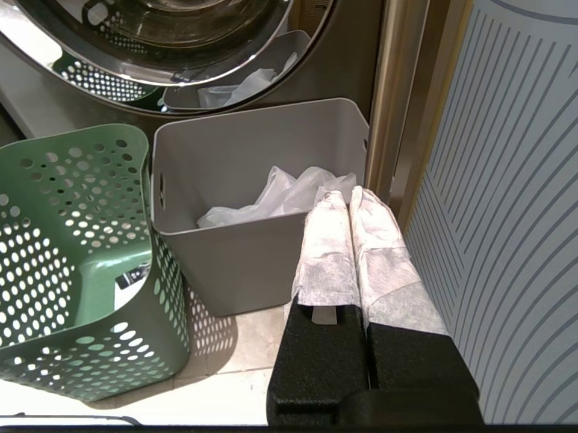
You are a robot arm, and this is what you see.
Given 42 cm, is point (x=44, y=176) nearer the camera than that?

no

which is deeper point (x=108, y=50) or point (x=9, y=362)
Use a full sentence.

Comparing point (x=108, y=50) with point (x=9, y=362), the object at greater depth is point (x=108, y=50).

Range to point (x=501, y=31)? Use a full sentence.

The depth at point (x=501, y=31) is 24.2 cm.

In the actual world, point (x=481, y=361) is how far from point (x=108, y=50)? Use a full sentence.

The distance separating point (x=481, y=361) and point (x=108, y=50) is roughly 68.3 cm.

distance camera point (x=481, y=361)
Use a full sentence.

In this image, the depth of point (x=481, y=361) is roughly 30.8 cm.

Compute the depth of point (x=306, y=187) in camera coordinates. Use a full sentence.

The depth at point (x=306, y=187) is 78.6 cm.

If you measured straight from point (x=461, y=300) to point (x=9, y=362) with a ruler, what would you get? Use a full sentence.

The estimated distance from point (x=9, y=362) to point (x=461, y=300) is 51.0 cm.

